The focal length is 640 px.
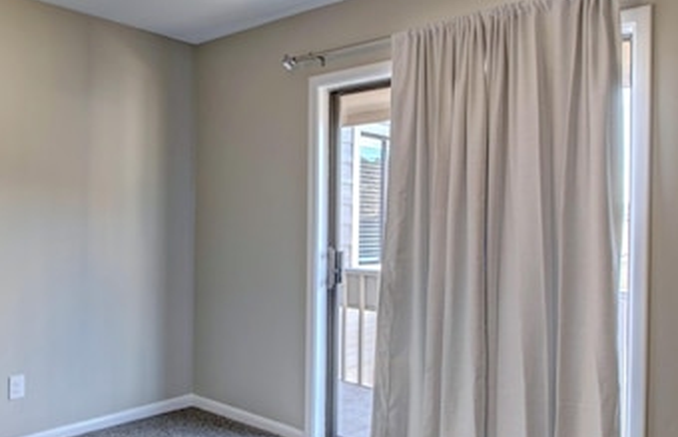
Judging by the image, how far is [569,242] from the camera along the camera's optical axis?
8.12 feet

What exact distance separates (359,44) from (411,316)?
1.37 m

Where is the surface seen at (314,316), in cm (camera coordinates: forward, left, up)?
(346, 15, -54)

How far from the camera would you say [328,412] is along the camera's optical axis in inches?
139

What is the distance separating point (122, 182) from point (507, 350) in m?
2.36

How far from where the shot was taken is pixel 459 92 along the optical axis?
2.77 metres

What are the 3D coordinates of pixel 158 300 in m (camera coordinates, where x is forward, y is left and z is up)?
(3.90, 1.14, -0.52)

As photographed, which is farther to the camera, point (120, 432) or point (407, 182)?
point (120, 432)

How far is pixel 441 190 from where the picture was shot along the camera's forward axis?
283 cm

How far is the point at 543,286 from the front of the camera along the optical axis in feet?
8.23

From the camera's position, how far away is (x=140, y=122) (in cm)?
379

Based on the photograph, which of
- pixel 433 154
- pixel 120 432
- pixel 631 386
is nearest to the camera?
pixel 631 386

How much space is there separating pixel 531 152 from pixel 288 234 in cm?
150

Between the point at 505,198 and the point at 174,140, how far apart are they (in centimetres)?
221

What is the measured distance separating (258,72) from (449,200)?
1570mm

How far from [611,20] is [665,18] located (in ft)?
0.61

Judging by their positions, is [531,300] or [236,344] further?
[236,344]

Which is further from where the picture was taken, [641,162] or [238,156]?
[238,156]

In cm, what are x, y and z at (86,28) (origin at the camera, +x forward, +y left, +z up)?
(350, 143, 107)

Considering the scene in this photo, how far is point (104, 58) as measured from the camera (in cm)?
359

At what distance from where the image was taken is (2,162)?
10.3 ft

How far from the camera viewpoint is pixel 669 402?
93.7 inches

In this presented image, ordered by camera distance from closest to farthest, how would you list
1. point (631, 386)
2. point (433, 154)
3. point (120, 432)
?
point (631, 386)
point (433, 154)
point (120, 432)
